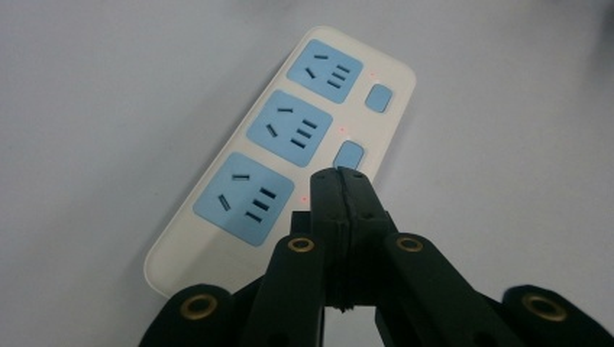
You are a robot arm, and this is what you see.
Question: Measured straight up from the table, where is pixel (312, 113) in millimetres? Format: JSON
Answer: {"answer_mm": 28}

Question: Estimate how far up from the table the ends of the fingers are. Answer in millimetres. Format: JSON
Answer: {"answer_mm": 59}

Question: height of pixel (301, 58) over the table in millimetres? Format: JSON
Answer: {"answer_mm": 29}

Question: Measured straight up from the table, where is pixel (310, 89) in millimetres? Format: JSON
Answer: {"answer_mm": 28}

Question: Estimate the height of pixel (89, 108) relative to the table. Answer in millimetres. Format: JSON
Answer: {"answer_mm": 0}

